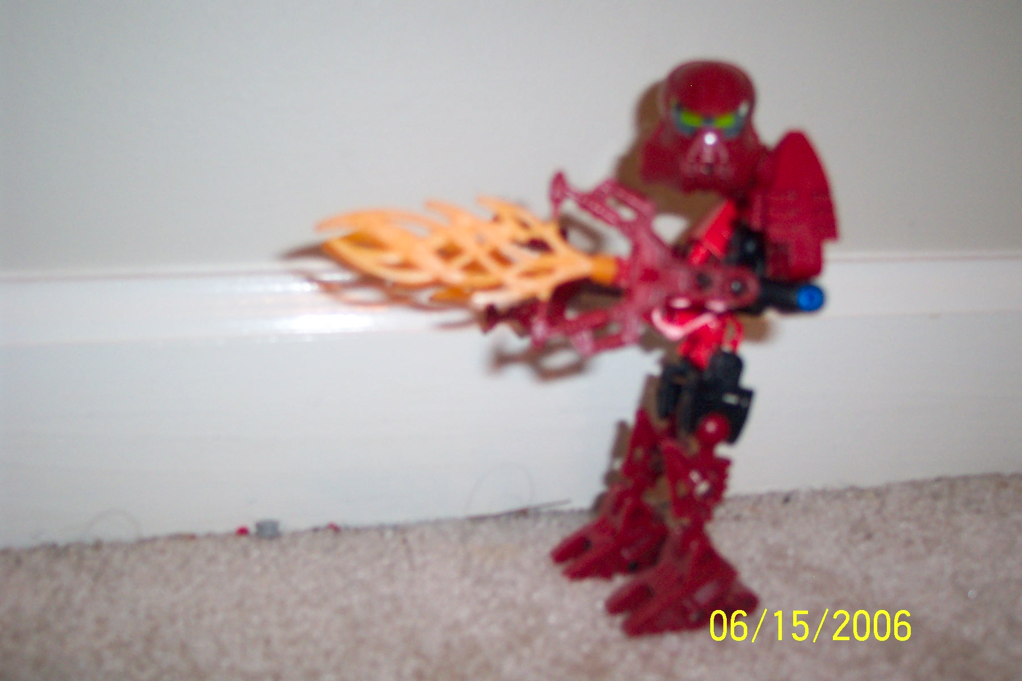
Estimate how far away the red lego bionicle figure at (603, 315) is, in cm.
33.9
